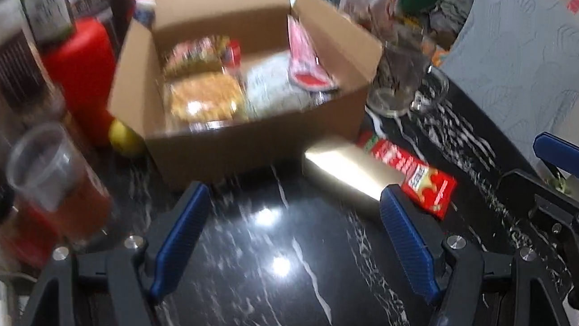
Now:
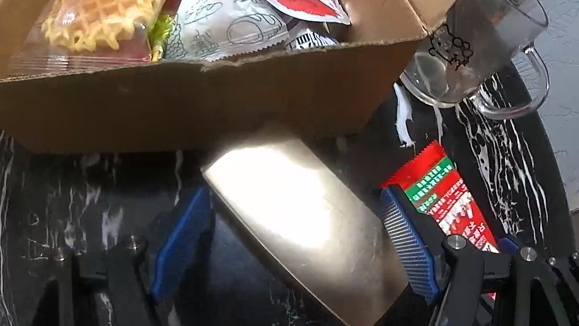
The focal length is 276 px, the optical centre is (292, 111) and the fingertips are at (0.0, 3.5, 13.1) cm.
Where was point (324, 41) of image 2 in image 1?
[328, 97]
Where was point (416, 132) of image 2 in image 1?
[387, 130]
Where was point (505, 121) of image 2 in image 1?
[443, 111]
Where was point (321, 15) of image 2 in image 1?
[323, 85]
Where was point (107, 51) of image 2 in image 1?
[225, 120]
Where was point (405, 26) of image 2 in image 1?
[361, 80]
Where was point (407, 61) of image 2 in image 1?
[366, 97]
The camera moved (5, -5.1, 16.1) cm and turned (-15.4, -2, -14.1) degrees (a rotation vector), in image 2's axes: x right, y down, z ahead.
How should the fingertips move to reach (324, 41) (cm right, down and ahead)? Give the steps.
Match in image 1: (328, 97)
Lens distortion: small
With the camera's turn undone = (328, 97) rotated by (15.4, 2, 14.1) degrees = (352, 31)
Parallax in x = 352 - 324 = 28 px
Pixels from centre = 352 - 292 = 60 px
Depth = (focal length · move right - pixels from centre · move ahead) / parallax = (276 · 5 - 60 · 16.1) / 28 = (1380 - 966) / 28 = 414 / 28 = 14.8 cm
Right of the camera ≈ 1.8 cm
Down from the camera ≈ -3.9 cm
Offset = (right, down, depth) - fingertips = (1.8, -3.9, 14.8) - (0.0, 3.5, 13.1) = (1.8, -7.4, 1.7) cm
Is that point where the fingertips would close? no
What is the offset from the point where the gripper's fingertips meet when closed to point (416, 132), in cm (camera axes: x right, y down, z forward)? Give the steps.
Match in image 1: (387, 130)
Lens distortion: small
With the camera's turn undone = (387, 130) rotated by (15.4, 2, 14.1) degrees = (400, 80)
Parallax in y = 80 - 132 = -52 px
Pixels from centre = 80 - 111 = -31 px
Depth = (focal length · move down - pixels from centre · move ahead) / parallax = (276 · (-5.1) - (-31) · 16.1) / (-52) = (-1407.6 - (-499.1)) / (-52) = -908.5 / (-52) = 17.5 cm
Right of the camera ≈ 8.6 cm
Down from the camera ≈ 1.4 cm
Offset = (right, down, depth) - fingertips = (8.6, 1.4, 17.5) - (0.0, 3.5, 13.1) = (8.6, -2.1, 4.4) cm
Is that point where the fingertips would close? no
